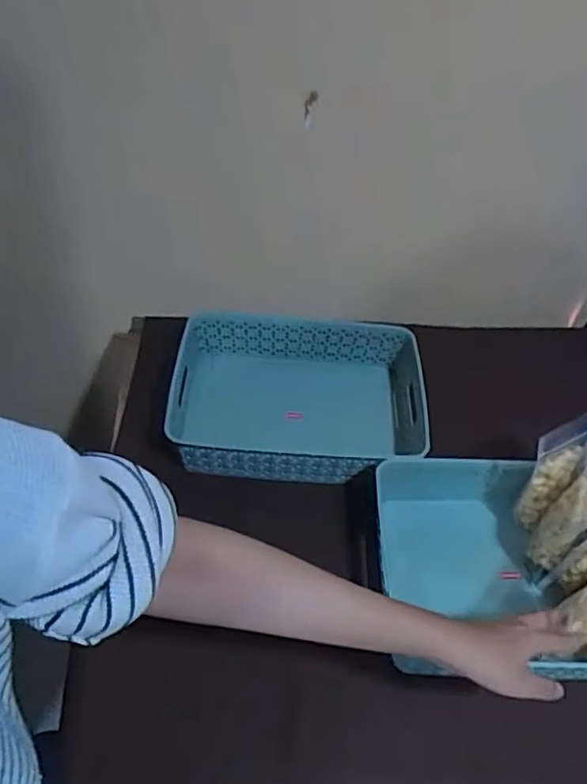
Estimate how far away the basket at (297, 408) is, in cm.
82.3
